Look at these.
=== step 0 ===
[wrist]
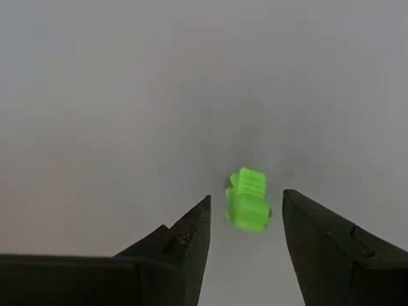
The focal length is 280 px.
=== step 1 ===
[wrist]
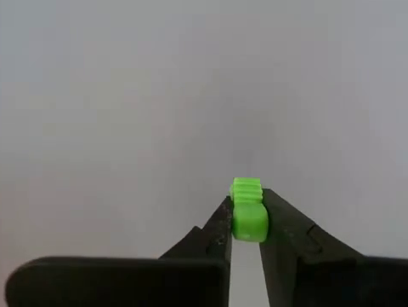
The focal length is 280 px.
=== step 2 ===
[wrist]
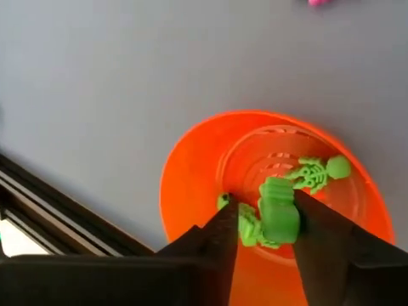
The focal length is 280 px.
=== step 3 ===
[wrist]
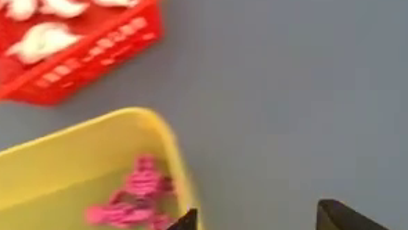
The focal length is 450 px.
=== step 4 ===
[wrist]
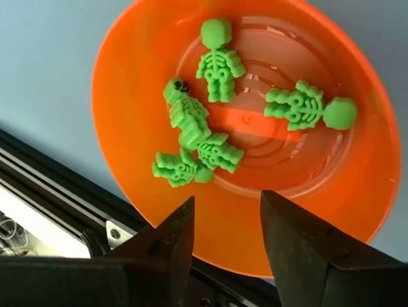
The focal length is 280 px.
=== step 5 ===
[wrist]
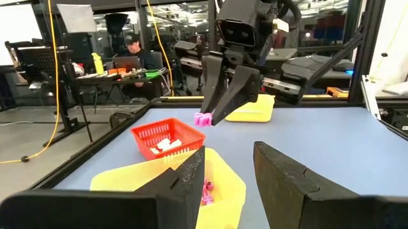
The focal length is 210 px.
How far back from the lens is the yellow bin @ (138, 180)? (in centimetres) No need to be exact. 32
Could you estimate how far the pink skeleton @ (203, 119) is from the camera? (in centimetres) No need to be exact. 24
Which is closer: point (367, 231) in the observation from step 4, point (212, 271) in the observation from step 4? point (367, 231) in the observation from step 4
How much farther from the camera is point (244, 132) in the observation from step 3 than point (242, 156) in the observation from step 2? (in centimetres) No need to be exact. 9
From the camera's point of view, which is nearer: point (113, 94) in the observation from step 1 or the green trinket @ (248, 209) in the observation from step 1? green trinket @ (248, 209) in the observation from step 1
